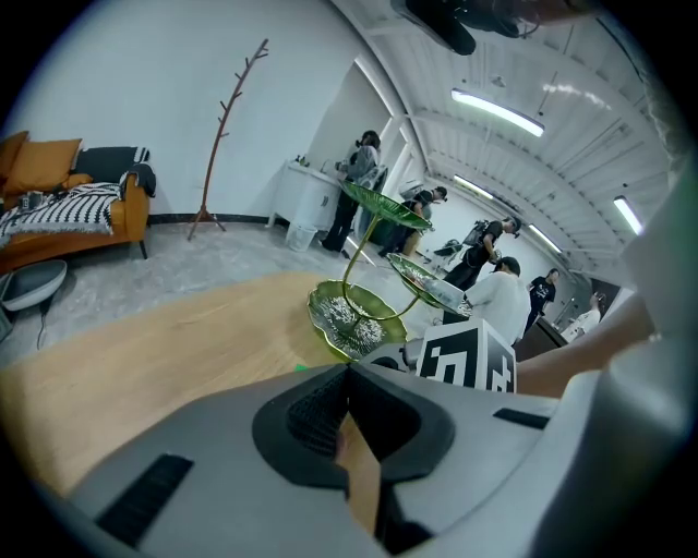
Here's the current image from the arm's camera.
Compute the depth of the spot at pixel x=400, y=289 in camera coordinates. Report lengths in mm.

Somewhere near 2069 mm.

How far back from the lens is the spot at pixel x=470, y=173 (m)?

3.176 m.

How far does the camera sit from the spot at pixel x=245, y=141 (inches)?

The camera is 45.4 in from the spot at pixel x=245, y=141.

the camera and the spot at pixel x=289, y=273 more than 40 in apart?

no

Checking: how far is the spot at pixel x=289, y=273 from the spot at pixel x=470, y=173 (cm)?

They're about 505.6 cm apart.

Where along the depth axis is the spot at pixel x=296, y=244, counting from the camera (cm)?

Its depth is about 164.6 cm.

